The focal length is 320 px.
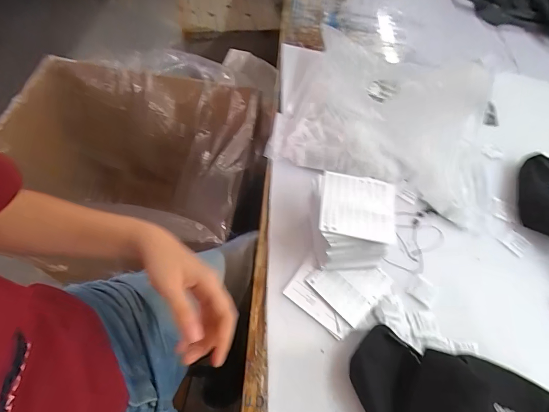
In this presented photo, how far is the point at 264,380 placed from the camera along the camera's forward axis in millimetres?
402

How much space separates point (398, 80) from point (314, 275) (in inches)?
18.05

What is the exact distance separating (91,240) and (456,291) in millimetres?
512

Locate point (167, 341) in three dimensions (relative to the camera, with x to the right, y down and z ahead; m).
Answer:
(-0.150, 0.189, 0.451)

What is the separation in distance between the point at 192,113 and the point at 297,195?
55.2 centimetres

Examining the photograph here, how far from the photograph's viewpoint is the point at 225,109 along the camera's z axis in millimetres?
957

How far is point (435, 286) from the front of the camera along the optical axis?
19.40 inches

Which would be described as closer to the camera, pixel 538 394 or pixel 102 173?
pixel 538 394

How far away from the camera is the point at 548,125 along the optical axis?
80.3cm

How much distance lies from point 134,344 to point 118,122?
30.78 inches

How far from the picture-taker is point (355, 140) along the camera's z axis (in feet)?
1.880

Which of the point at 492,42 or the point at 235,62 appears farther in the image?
the point at 235,62

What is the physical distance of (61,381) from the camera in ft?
0.965

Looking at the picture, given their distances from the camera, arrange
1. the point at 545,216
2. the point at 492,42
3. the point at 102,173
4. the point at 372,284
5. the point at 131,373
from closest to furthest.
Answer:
the point at 131,373 → the point at 372,284 → the point at 545,216 → the point at 492,42 → the point at 102,173

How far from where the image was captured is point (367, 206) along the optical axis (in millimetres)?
454

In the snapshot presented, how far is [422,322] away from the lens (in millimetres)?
449

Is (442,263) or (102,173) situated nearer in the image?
(442,263)

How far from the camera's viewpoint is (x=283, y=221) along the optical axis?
516mm

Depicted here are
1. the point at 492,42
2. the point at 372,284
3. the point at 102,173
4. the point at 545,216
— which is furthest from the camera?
the point at 102,173

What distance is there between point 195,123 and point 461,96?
2.238 feet

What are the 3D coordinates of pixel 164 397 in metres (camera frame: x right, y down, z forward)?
(-0.142, 0.246, 0.415)

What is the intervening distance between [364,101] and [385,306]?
337 mm

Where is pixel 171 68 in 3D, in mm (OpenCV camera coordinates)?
(-314, -420, 986)
